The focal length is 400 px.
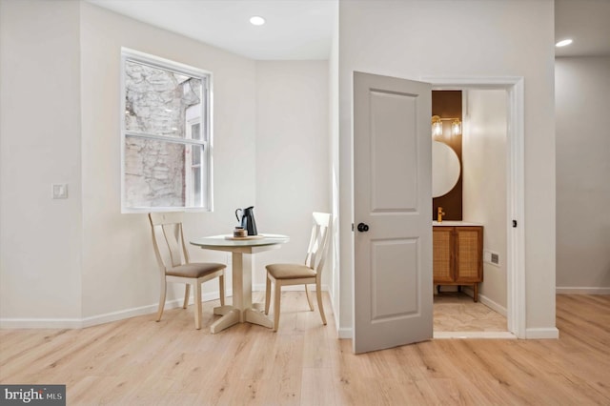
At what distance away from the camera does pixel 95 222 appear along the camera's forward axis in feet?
11.3

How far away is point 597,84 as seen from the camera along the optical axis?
4.55 m

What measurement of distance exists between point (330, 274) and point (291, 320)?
1.06m

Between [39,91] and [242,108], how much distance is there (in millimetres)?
1994

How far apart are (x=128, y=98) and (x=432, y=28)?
9.08 feet

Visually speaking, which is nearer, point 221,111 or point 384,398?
point 384,398

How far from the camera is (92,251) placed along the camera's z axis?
341 centimetres

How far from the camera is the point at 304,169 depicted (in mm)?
4773

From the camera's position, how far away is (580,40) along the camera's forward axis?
409 centimetres

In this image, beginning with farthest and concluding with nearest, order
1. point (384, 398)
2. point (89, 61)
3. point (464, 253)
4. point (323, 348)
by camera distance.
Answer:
1. point (464, 253)
2. point (89, 61)
3. point (323, 348)
4. point (384, 398)

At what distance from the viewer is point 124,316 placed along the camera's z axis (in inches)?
141

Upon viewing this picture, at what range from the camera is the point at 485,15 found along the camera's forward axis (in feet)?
10.1

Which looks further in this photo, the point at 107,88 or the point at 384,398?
the point at 107,88

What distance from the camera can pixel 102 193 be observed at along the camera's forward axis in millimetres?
3477

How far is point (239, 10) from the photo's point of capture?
3539 millimetres

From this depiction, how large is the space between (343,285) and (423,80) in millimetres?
1704

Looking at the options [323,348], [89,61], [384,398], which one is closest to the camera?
[384,398]

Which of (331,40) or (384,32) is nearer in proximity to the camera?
(384,32)

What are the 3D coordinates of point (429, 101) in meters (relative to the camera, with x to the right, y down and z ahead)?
(0.93, -0.76, 2.98)

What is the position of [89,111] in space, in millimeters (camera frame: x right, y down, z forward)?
(-1843, -785, 3396)

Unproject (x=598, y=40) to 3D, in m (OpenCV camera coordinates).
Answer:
(3.01, -1.67, 4.08)

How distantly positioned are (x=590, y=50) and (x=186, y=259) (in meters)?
4.88

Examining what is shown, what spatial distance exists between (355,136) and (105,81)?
2.33 m
